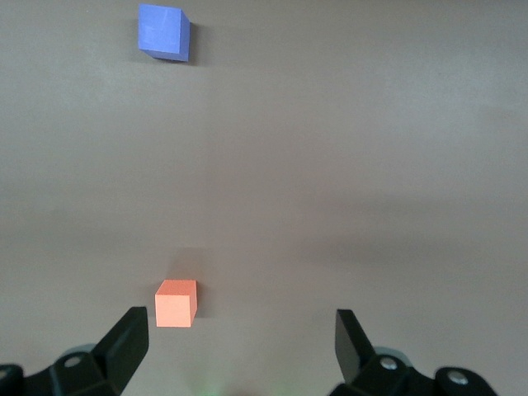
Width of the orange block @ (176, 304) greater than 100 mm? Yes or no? No.
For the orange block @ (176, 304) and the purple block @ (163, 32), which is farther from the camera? The orange block.
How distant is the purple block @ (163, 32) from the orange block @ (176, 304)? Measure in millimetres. ~433 mm.
